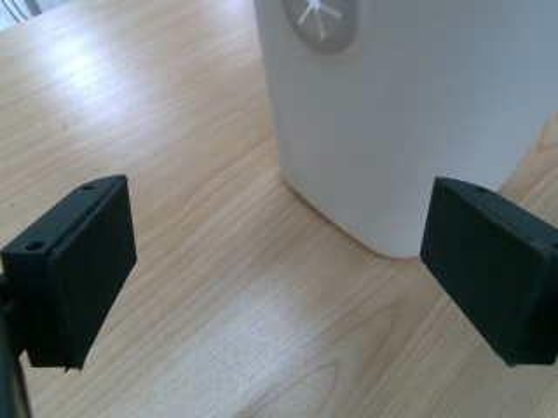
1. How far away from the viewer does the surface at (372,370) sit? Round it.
0.16 m.
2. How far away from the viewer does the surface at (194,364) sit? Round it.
0.17 m.
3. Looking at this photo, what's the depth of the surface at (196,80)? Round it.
0.31 m.
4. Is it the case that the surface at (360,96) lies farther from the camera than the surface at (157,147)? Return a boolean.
False
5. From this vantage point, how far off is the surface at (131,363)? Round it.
0.17 m.
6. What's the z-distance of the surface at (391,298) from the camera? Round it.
0.18 m.
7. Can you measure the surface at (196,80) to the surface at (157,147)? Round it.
0.08 m.
